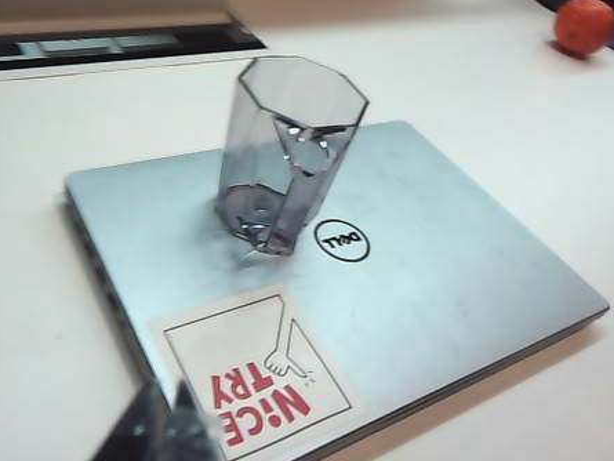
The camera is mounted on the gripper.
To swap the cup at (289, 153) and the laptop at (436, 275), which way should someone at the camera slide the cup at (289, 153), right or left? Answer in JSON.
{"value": "right"}
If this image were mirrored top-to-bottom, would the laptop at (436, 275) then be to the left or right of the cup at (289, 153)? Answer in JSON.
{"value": "right"}
